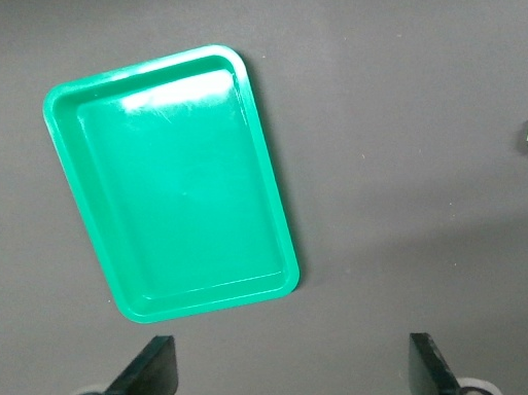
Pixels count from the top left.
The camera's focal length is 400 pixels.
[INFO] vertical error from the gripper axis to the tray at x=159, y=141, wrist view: Up: 0.121 m.
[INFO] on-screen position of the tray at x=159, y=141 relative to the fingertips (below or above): Above.
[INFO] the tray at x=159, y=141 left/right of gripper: Left.
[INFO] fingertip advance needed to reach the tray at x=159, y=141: 0.373 m.
